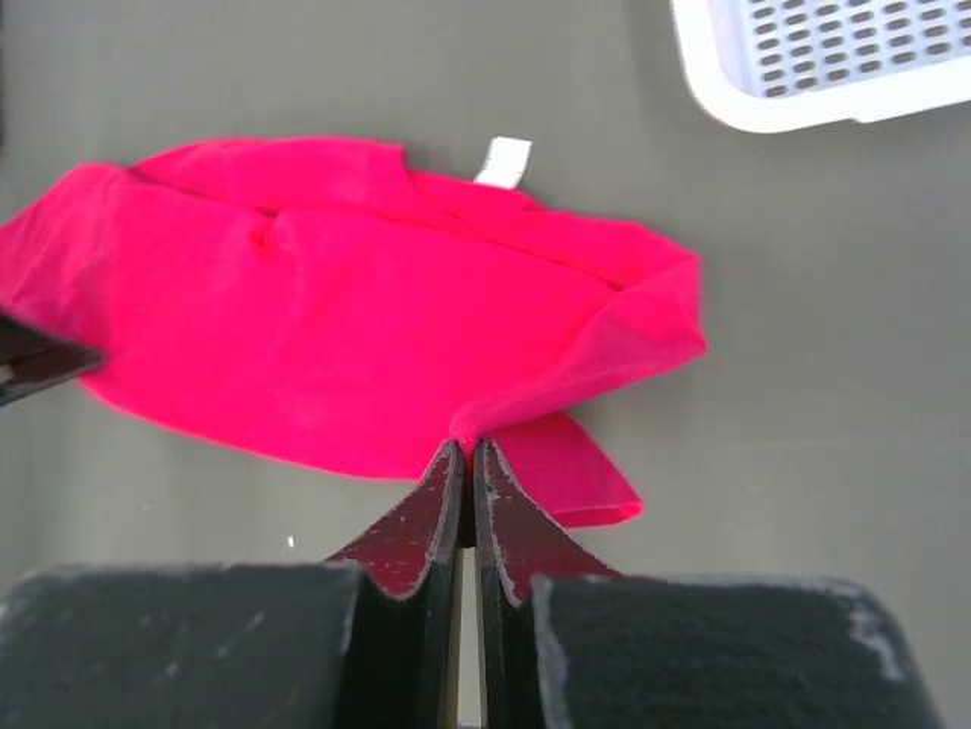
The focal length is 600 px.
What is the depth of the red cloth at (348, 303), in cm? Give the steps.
Actual size ~ 22.8 cm
Opposite edges: (312, 465), (384, 145)
Apparent size = sqrt((384 - 312)**2 + (465 - 145)**2) = 328 px
Distance from the camera = focal length * actual size / apparent size = 600 * 22.8 / 328 = 41.7 cm
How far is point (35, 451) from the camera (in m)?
0.527
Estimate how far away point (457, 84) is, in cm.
40.9
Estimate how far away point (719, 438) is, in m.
0.351
